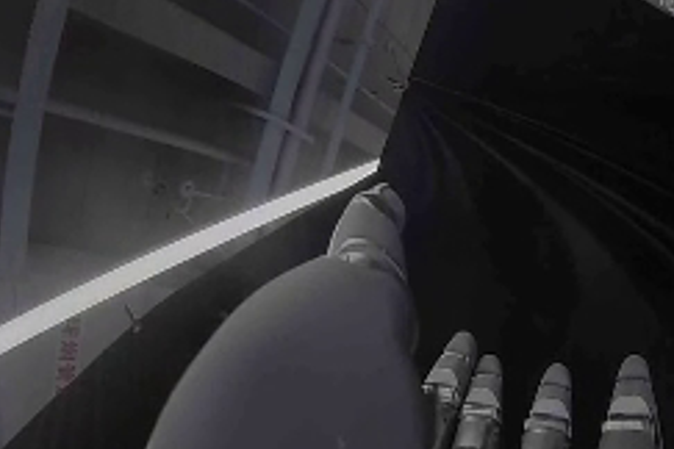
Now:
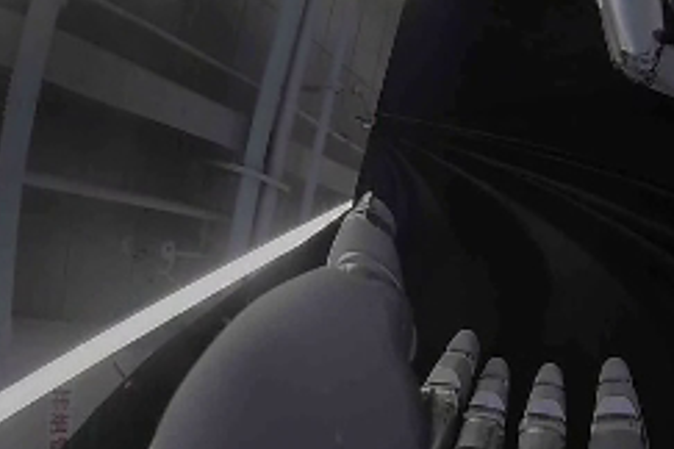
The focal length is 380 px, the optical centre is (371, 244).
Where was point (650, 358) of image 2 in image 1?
[667, 383]
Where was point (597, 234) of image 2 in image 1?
[628, 242]
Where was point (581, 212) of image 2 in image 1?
[613, 216]
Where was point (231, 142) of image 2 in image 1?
[258, 87]
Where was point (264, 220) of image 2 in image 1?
[286, 169]
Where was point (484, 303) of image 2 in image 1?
[505, 294]
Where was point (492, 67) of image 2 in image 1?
[535, 48]
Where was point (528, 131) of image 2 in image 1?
[567, 121]
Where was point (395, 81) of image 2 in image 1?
[432, 47]
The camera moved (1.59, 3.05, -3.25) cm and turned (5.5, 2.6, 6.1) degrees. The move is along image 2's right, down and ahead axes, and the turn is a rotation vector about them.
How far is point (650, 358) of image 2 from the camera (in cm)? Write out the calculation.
Same point in image 1: (667, 383)
Lens distortion: too large to triangulate
Estimated depth: about 65.9 cm
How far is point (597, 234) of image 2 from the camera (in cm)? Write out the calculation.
Same point in image 1: (628, 242)
Lens distortion: too large to triangulate
Estimated depth: about 85.3 cm
